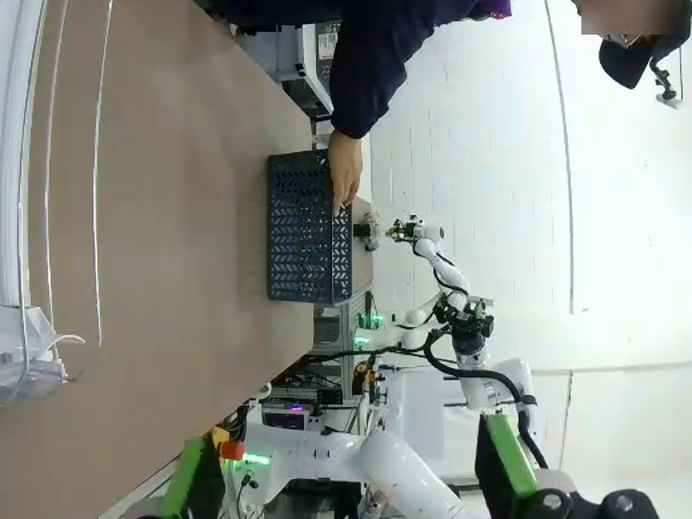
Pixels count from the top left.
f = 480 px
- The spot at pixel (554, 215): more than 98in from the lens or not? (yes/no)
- yes
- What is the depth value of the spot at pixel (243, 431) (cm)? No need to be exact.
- 100cm
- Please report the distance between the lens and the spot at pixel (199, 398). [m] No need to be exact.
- 0.61m
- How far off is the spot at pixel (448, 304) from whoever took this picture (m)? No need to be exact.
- 1.17m
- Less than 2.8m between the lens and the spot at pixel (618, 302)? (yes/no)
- no
